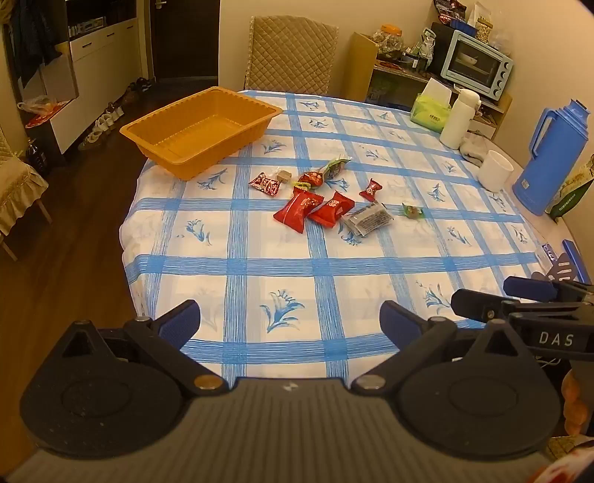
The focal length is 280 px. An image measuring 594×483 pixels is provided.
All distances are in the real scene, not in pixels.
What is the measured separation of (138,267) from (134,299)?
0.047 meters

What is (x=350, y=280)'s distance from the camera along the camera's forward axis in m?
0.366

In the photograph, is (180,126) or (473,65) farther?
(473,65)

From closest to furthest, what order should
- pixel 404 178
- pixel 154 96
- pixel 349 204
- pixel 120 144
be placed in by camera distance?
pixel 349 204 < pixel 404 178 < pixel 120 144 < pixel 154 96

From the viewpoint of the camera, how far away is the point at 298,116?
66.5 centimetres

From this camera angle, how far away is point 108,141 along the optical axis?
1819mm

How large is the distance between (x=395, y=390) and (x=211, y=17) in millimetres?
3296

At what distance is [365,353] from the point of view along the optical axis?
0.300 meters

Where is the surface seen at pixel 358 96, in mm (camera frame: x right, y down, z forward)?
(337, -694, 1233)

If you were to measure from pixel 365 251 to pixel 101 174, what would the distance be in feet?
6.203

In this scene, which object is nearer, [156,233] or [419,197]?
[156,233]

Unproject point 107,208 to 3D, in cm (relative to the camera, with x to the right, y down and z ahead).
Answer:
(-109.1, -16.0, 138.3)

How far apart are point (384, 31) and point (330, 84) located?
476 millimetres

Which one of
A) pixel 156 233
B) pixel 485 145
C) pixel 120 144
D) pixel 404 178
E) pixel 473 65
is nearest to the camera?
pixel 156 233

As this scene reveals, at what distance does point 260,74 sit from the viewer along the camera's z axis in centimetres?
121.5

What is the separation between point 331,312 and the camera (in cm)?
33.3

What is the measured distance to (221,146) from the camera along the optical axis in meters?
0.461

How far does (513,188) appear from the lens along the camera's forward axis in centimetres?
61.5

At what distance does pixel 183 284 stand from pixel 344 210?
26.2cm

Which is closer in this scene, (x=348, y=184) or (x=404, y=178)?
(x=348, y=184)

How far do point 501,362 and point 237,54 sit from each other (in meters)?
1.681

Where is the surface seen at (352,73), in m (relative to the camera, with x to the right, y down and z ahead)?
(0.332, -0.869, 1.279)

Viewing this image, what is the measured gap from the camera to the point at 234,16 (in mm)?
1128
